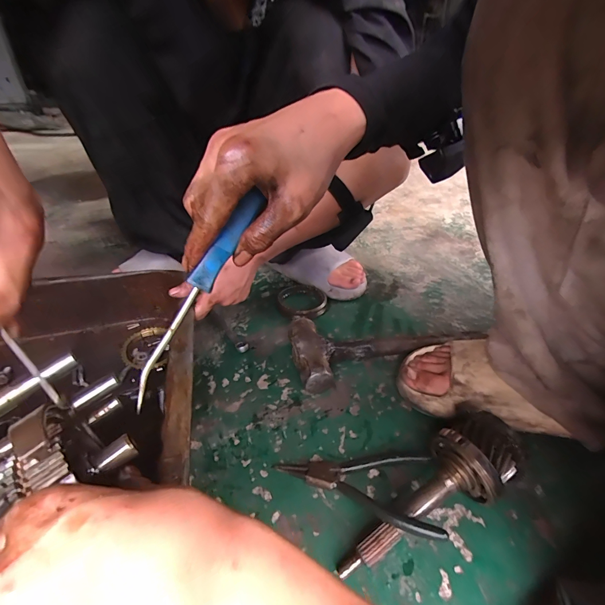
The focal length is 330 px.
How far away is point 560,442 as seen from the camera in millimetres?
392

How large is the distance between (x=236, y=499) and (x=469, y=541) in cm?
22.4

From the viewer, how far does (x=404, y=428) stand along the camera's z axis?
0.396m

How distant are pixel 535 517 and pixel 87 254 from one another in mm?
921

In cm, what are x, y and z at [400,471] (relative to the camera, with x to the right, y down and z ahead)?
(10.4, 18.1, 35.2)

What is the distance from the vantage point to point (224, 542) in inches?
4.69

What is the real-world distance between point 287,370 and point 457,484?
247mm

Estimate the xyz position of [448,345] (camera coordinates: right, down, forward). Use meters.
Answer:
(0.202, 0.060, 0.456)

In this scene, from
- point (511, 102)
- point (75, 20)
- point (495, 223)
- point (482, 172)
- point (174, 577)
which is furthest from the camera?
point (75, 20)

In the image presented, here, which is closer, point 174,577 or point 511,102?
point 174,577

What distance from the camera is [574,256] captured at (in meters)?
0.205

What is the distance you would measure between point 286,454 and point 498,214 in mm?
312

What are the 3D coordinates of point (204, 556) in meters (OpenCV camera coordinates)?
(-0.034, 0.089, 0.116)

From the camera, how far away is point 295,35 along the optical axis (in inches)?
14.05

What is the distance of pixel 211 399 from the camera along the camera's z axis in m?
0.434

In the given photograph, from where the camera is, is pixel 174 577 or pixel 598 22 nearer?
pixel 174 577

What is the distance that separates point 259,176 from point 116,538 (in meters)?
0.184

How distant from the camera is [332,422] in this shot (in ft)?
1.329

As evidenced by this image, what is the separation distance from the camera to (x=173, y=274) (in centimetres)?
50.0

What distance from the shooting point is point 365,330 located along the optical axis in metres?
0.555

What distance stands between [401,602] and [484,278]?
23.67 inches

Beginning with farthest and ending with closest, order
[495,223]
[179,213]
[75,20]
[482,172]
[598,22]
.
[179,213], [75,20], [495,223], [482,172], [598,22]
